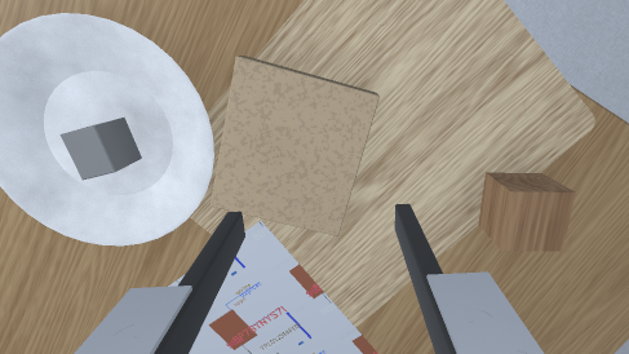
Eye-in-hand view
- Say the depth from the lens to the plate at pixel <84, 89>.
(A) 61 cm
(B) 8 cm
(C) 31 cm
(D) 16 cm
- (C) 31 cm
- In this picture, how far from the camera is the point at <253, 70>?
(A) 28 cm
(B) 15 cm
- (A) 28 cm
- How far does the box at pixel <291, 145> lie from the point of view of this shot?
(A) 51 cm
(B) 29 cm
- (B) 29 cm
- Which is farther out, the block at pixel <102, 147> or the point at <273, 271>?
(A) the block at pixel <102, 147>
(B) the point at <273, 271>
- (B) the point at <273, 271>
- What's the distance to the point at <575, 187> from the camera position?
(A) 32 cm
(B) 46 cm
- (A) 32 cm
